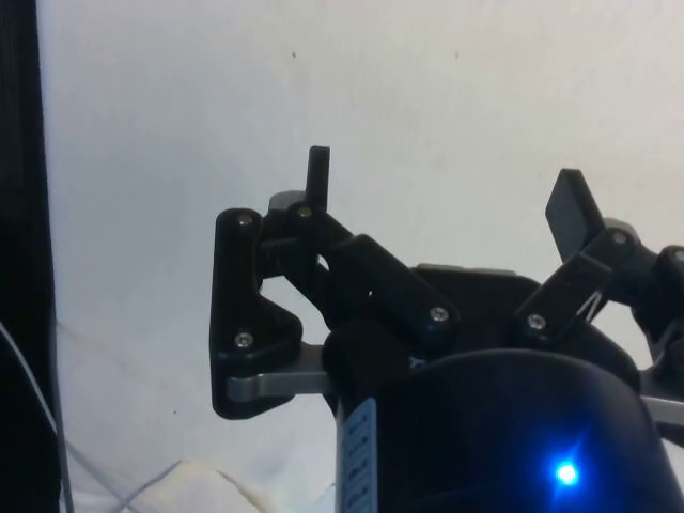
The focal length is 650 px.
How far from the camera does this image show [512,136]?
0.50 meters

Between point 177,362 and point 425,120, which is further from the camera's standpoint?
point 177,362

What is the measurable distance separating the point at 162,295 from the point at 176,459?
0.766 feet

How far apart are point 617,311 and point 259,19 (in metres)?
0.40

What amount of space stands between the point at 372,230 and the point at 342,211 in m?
0.03

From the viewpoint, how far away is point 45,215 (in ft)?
1.80

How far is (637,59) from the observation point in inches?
18.15

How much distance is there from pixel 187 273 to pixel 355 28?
261 mm

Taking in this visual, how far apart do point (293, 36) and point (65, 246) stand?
0.28 m

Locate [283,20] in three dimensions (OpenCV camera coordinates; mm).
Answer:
(-42, -171, 454)

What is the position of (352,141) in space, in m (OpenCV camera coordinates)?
(0.006, -0.098, 0.504)

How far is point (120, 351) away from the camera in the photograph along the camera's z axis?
0.64 m

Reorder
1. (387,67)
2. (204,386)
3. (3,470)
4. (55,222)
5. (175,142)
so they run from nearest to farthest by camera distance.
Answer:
(387,67), (175,142), (55,222), (204,386), (3,470)

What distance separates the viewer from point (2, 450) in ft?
2.36

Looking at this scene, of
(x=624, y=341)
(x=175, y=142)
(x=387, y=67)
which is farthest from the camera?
(x=624, y=341)

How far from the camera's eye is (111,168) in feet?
1.72

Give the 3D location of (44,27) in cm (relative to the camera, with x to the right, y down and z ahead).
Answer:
(-21.2, -17.0, 46.3)

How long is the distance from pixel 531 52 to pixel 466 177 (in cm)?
10.4

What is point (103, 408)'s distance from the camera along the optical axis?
2.268ft

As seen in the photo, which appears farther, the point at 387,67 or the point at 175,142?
the point at 175,142

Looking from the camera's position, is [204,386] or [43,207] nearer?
[43,207]

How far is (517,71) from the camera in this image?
468mm

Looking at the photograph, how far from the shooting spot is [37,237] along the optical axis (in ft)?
1.84
